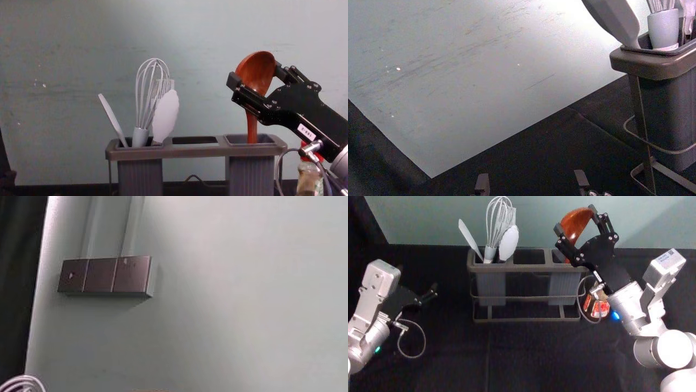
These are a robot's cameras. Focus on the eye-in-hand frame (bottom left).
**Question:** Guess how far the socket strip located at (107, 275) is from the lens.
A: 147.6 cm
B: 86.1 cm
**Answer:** B: 86.1 cm

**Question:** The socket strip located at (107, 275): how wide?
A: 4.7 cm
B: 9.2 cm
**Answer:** B: 9.2 cm

